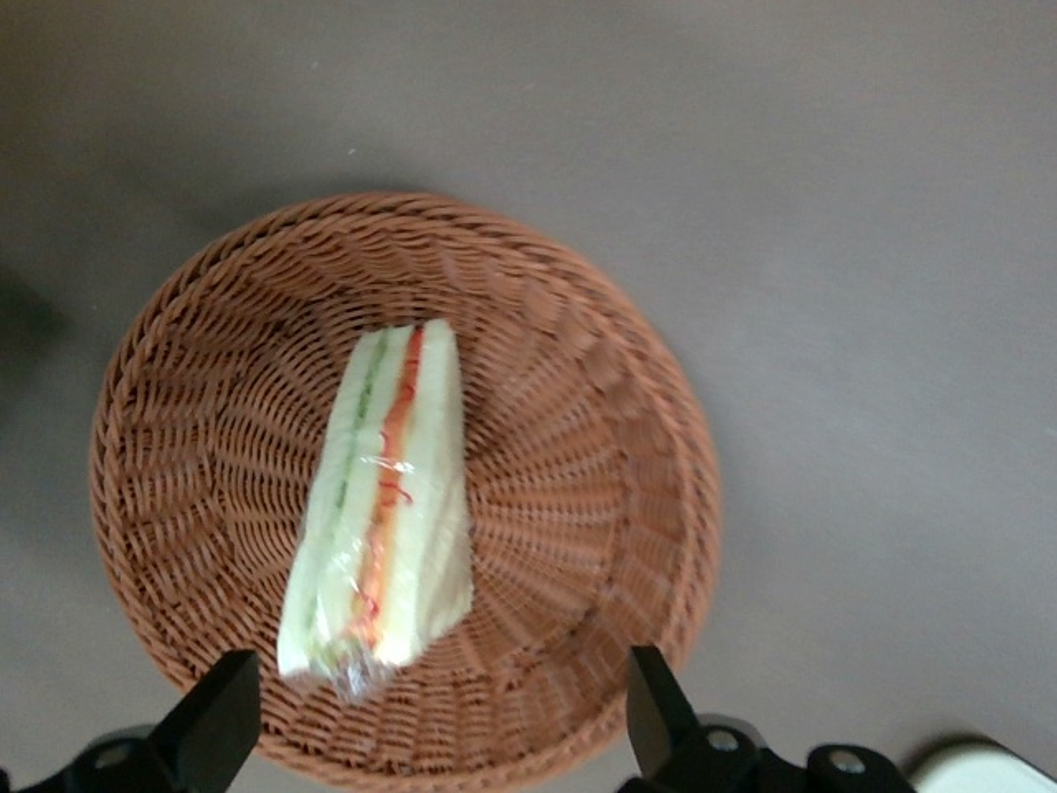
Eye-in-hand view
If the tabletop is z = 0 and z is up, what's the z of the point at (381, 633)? roughly 4.8 inches
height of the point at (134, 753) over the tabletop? roughly 9.6 inches
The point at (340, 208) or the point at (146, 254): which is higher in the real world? the point at (340, 208)
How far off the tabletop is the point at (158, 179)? roughly 0.0 inches
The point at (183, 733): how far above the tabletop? roughly 9.3 inches
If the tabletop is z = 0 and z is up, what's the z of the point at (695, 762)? roughly 9.4 inches
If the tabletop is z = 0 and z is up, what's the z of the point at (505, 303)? roughly 0.7 inches
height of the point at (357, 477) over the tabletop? roughly 3.4 inches
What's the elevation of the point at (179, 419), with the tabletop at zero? roughly 1.1 inches
